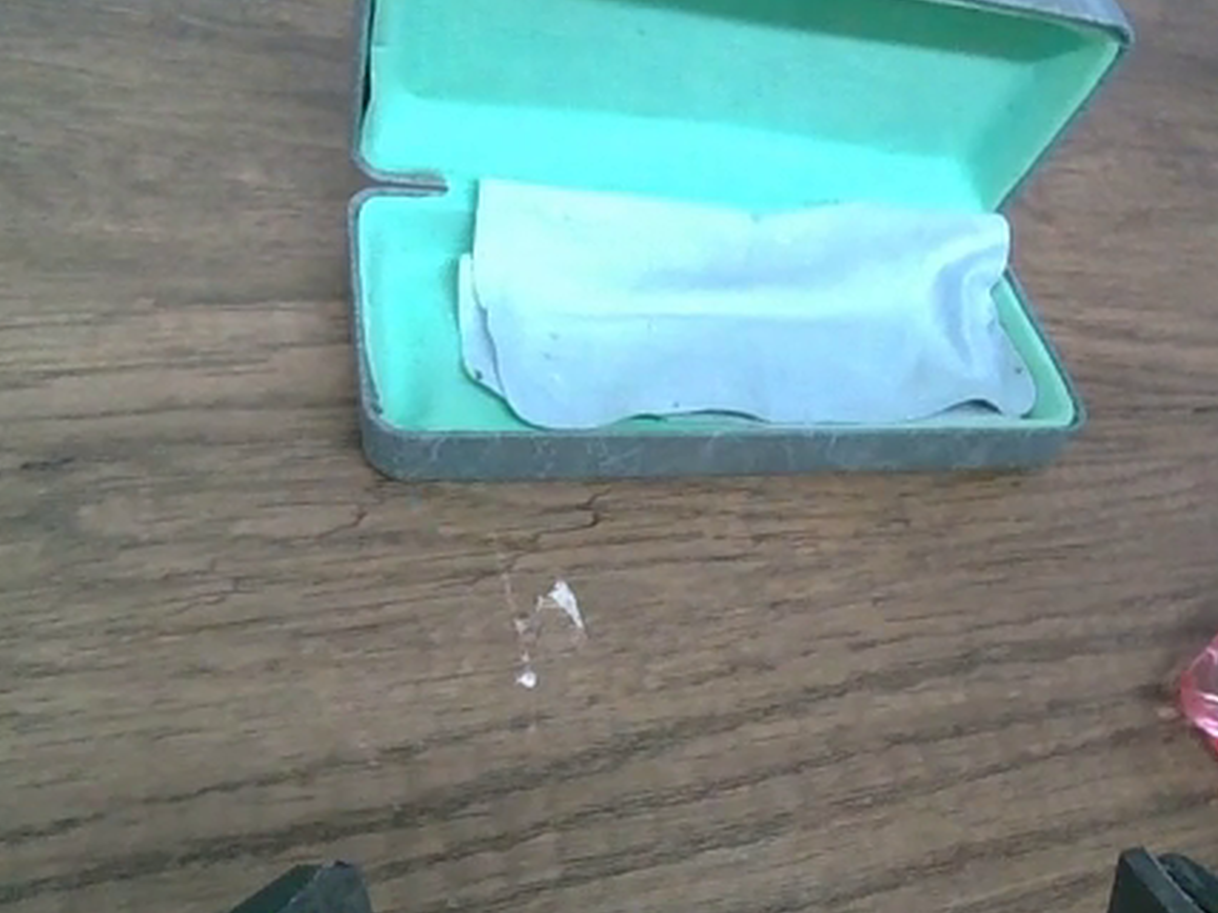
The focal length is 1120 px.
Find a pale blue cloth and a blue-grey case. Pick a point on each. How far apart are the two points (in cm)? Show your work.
Pale blue cloth: at (740, 312), depth: about 26.1 cm
Blue-grey case: at (668, 449), depth: about 22.3 cm
Difference in the image plane: about 3.7 cm
Depth difference = 26.1 - 22.3 = 3.8 cm
Total distance = sqrt(difference in the image plane^2 + depth difference^2) = sqrt(3.7^2 + 3.8^2) = 5.3 cm
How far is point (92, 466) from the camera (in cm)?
19.7
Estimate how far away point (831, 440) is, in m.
0.236
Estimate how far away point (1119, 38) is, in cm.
24.4
